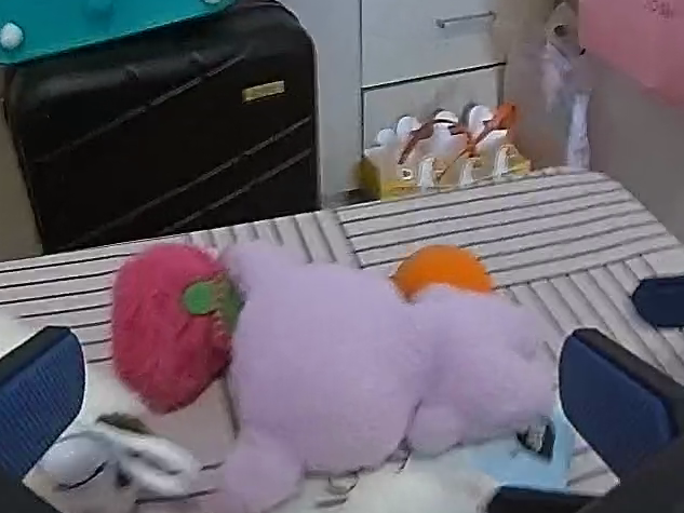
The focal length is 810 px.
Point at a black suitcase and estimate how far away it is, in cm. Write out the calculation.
Pixel: (166, 133)
Endpoints: (15, 149), (316, 89)
Span in pixels = √((316 − 15)² + (149 − 89)²) = 307 px
Real span ≈ 33.2 cm
Depth = focal length × real span ÷ span in pixels = 810 × 33.2 ÷ 307 = 87.6 cm
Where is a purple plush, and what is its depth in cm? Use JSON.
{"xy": [366, 381], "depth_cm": 22.2}
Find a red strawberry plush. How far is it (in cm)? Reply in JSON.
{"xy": [166, 338], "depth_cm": 25.2}
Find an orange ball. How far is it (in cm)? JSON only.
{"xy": [442, 270], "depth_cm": 28.4}
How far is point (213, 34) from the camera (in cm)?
85.7
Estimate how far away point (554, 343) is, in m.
0.295
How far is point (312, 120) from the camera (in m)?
0.914
